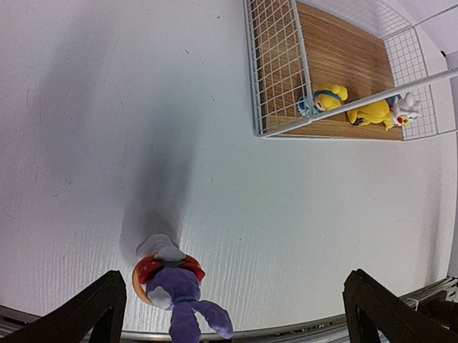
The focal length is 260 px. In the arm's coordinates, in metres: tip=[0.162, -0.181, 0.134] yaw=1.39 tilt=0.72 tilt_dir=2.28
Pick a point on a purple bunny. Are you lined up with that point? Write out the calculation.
Purple bunny: pixel (172, 290)
Spot straight below the gripper: (160, 230)
Gap right in the picture ≈ -0.010 m (measured parallel to the ground, though from here the point appears right of the landing spot)
Gap up in the picture ≈ -0.025 m
Picture right, in the arm's axes = (cos(yaw), sin(yaw)) = (cos(1.39), sin(1.39)) = (0.180, 0.984)
Picture up, in the arm's axes = (-sin(yaw), cos(yaw)) = (-0.984, 0.180)
Move = gap right × picture right + gap up × picture up = -0.010 × (0.180, 0.984) + (-0.025) × (-0.984, 0.180) = (0.023, -0.014) m
Goal = tip + move = (0.162, -0.181) + (0.023, -0.014) = (0.185, -0.195) m
Length of the move = √(0.023² + (-0.014)²) = 0.027 m
Lined up (within 0.02 m)? 0.027 ≥ 0.02, so no
